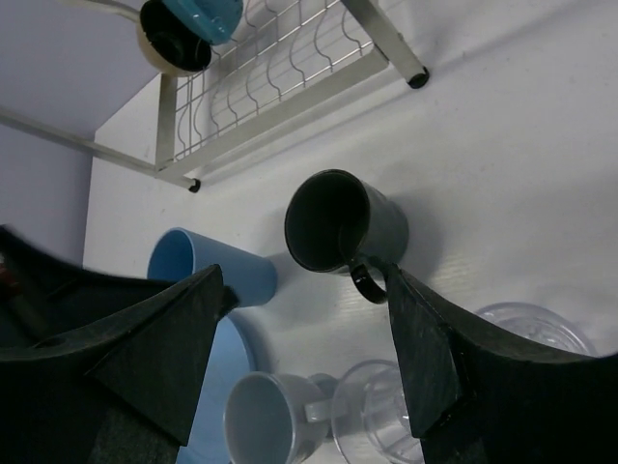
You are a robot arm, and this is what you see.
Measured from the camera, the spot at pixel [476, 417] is 3 in away.
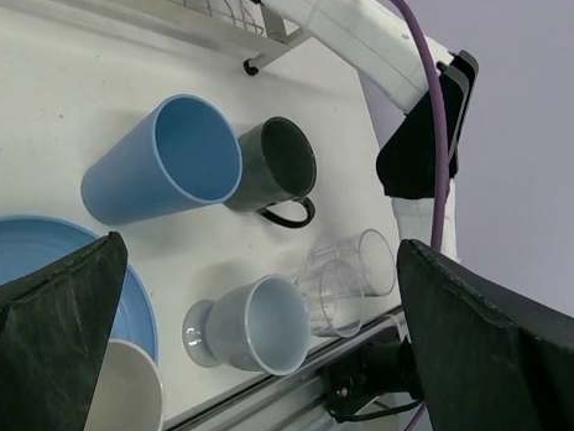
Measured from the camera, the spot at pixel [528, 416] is 3 in away.
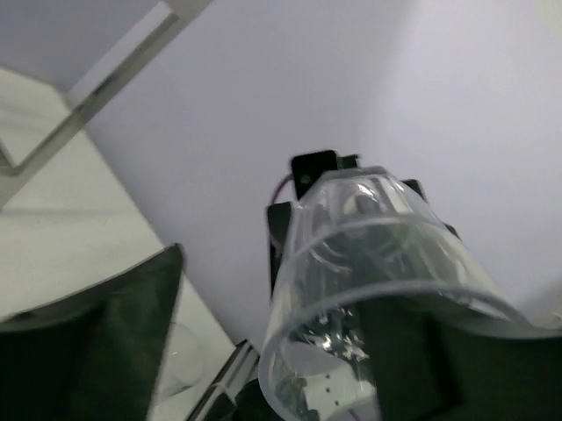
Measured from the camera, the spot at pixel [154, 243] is 28 in away.
